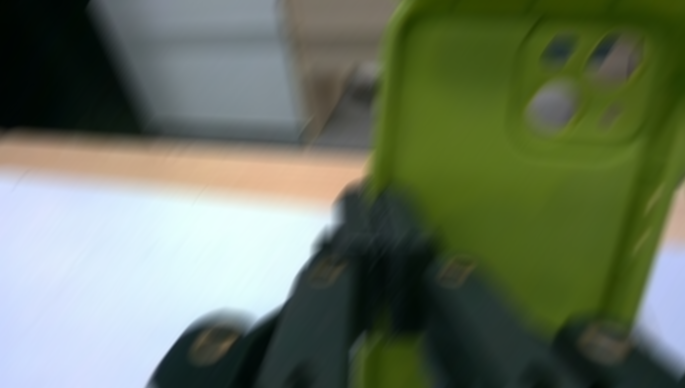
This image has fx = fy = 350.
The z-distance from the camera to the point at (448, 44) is 0.095 meters.
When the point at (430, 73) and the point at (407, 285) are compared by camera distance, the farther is the point at (430, 73).
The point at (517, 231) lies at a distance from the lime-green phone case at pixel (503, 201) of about 0.011 meters.
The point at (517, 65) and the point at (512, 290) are 0.068 meters apart.
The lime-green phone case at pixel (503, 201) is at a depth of 0.105 meters.
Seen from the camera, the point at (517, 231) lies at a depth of 0.107 meters.
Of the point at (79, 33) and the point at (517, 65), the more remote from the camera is the point at (79, 33).
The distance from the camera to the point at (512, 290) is 0.112 meters.
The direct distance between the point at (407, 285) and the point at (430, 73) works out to 0.059 meters.
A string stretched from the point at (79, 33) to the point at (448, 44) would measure 1.436 meters.
